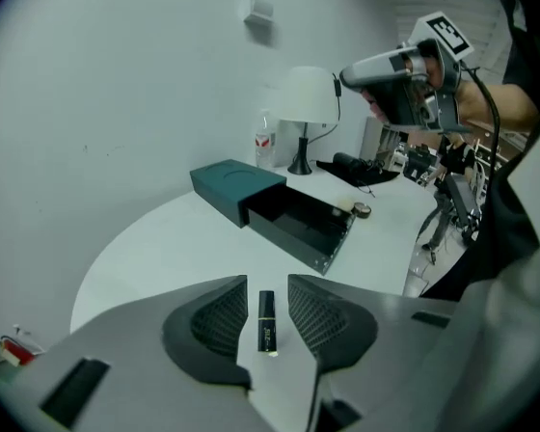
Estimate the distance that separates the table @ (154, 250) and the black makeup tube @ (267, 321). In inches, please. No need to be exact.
10 inches
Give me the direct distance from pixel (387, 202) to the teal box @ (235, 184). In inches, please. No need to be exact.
18 inches
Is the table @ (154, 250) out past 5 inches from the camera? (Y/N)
Y
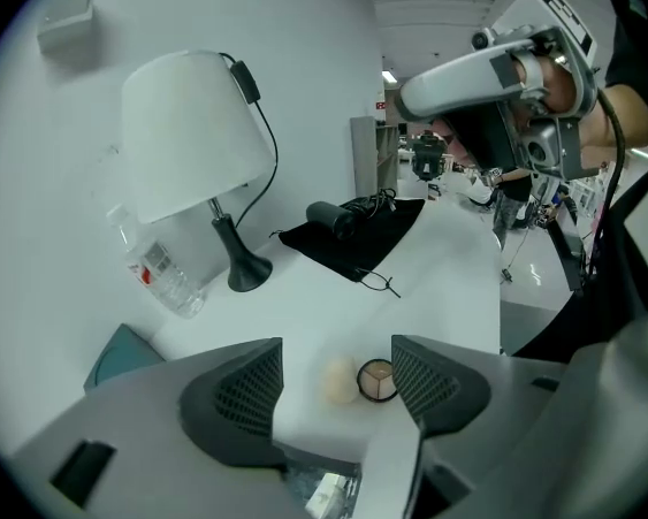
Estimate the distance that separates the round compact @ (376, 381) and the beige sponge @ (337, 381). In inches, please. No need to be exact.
2 inches
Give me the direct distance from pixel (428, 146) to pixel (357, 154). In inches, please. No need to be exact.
95 inches
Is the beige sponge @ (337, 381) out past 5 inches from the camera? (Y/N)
Y
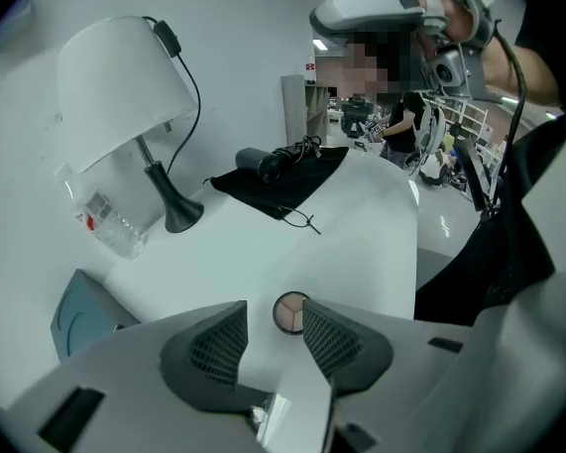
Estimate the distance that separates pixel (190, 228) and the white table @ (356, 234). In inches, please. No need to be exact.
13 inches
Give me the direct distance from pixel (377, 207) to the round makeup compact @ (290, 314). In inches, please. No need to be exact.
10 inches
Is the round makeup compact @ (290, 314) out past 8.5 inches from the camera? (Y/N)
N
